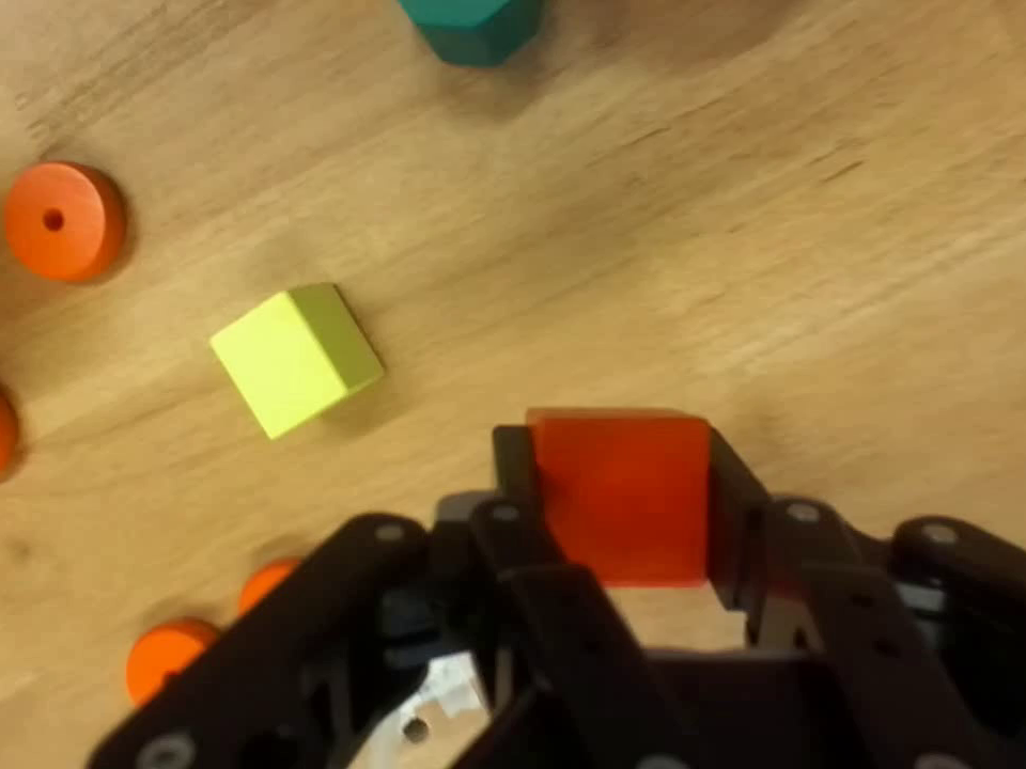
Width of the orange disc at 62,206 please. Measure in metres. 0.04 m
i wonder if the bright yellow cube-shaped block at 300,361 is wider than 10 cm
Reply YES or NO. NO
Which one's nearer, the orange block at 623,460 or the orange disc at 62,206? the orange block
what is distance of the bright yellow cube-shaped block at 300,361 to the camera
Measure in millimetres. 219 mm
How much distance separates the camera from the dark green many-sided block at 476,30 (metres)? 0.20 m
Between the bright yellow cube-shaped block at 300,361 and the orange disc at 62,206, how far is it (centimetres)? 10 cm
